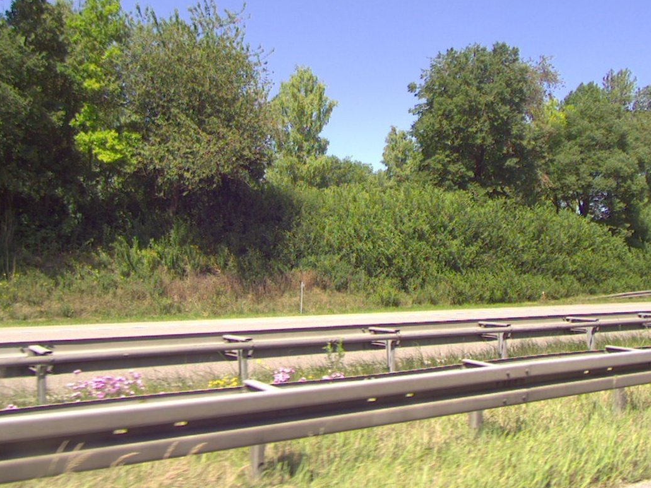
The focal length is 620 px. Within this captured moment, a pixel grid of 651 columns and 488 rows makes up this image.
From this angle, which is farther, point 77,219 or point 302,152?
point 302,152

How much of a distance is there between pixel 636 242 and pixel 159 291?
41.6m

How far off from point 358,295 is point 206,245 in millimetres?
8237

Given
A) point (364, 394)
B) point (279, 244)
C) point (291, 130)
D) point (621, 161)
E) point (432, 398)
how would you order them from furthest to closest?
point (291, 130)
point (621, 161)
point (279, 244)
point (432, 398)
point (364, 394)

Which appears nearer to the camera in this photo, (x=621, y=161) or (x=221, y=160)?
(x=221, y=160)

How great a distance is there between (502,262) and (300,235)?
13.7 metres

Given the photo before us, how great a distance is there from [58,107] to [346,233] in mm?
16305

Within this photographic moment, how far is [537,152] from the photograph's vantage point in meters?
45.6

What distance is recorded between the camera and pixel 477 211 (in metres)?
40.8

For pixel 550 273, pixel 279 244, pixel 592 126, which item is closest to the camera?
pixel 279 244

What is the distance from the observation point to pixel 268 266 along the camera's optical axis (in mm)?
30951

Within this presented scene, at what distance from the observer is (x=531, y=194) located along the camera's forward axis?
161 ft

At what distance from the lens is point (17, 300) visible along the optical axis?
2281 centimetres

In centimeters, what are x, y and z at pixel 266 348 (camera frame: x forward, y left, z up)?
(692, 67, -113)

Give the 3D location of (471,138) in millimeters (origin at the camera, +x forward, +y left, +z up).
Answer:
(44512, -9953, 6975)

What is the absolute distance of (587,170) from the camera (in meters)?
54.0

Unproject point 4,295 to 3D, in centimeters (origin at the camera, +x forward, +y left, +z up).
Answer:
(2262, 1229, -191)

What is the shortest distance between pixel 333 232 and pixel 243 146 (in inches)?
316

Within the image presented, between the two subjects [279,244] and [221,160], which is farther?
[279,244]

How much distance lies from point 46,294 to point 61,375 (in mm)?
20931

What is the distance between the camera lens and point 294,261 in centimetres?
3243

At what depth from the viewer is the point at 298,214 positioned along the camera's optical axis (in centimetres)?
3580

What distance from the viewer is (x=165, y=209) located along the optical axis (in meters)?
32.3
